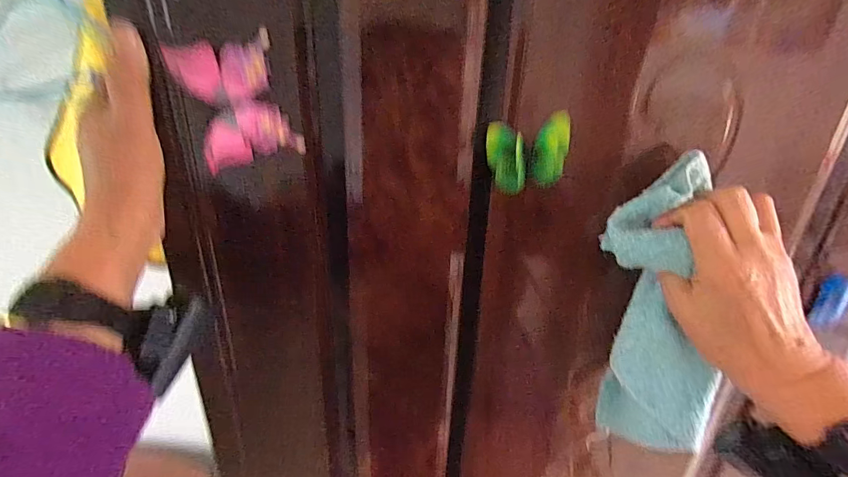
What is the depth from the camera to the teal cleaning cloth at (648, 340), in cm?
30.9
